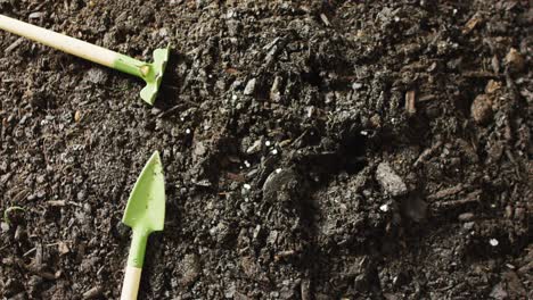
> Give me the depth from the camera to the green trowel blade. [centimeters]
70.7cm
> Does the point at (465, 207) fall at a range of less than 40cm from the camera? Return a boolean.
false
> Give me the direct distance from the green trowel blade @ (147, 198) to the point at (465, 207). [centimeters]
24.0cm
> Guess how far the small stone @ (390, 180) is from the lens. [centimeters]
69.3cm
